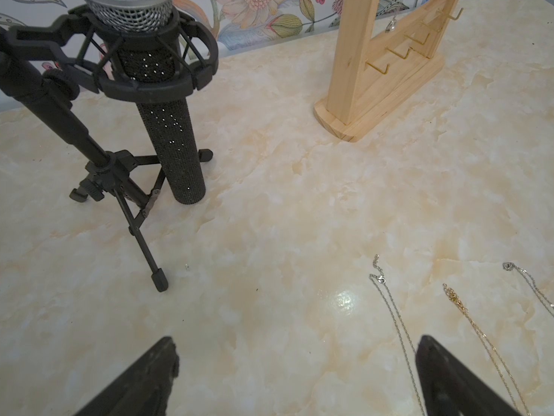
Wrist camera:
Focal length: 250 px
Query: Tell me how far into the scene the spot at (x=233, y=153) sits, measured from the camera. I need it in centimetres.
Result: About 35.7 cm from the camera.
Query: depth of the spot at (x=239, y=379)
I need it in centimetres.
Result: 24.0 cm, roughly.
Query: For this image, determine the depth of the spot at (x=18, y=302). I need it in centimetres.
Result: 29.0 cm, roughly.
